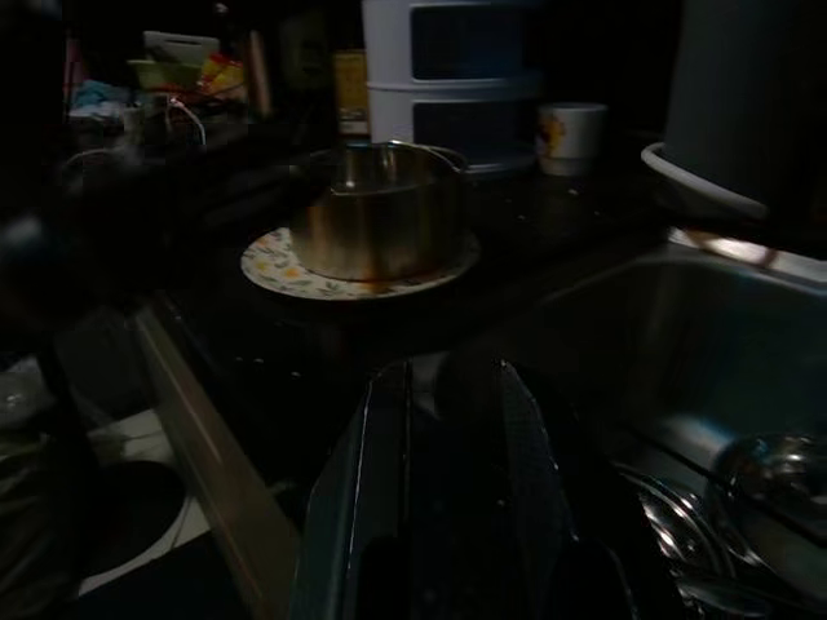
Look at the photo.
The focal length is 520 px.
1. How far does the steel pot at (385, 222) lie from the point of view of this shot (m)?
Measured from the camera, the steel pot at (385, 222) is 0.361 m away.
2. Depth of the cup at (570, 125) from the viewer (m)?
The camera's distance to the cup at (570, 125) comes out to 0.636 m.
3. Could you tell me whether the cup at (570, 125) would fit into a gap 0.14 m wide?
Yes.
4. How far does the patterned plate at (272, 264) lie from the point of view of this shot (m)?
In camera coordinates, the patterned plate at (272, 264) has a depth of 0.421 m.
